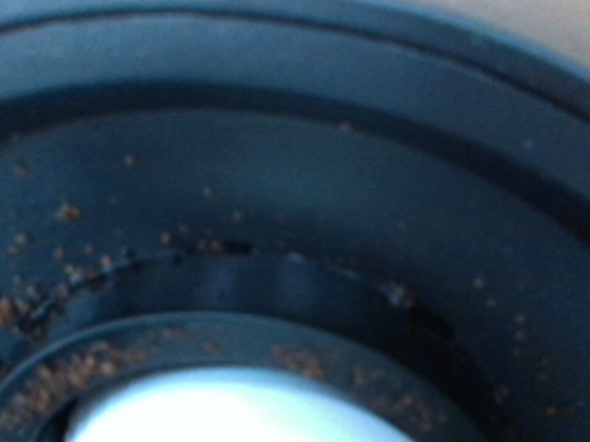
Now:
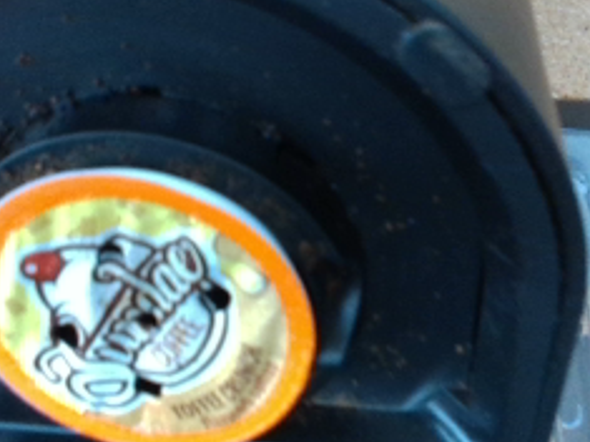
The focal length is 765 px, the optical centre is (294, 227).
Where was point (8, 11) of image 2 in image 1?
[52, 153]
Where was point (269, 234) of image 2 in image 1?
out of view
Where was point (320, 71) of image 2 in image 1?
[483, 223]
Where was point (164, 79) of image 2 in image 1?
[258, 233]
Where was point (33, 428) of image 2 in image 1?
out of view
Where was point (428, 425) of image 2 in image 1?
out of view
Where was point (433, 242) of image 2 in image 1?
out of view
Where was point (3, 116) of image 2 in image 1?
[36, 282]
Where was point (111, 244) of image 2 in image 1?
moved
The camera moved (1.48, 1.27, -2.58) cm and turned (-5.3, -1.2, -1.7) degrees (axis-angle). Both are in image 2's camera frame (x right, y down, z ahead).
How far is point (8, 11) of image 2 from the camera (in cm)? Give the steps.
Same point in image 1: (52, 153)
Lens distortion: small
Without the rotation = (52, 153) rotated by (5.3, 1.2, 1.7) degrees = (70, 74)
Disparity in y = 74 - 11 = 63 px
Pixels from centre = 74 - 227 = -153 px
Depth = (focal length * move down - pixels from centre * move ahead) / disparity = (765 * 1.27 - (-153) * (-2.58)) / 63 = (971.55 - 394.74) / 63 = 576.81 / 63 = 9.2 cm
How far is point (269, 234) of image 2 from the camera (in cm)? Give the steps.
Same point in image 1: out of view, so can't triangulate
Estimated depth ~ 9.8 cm
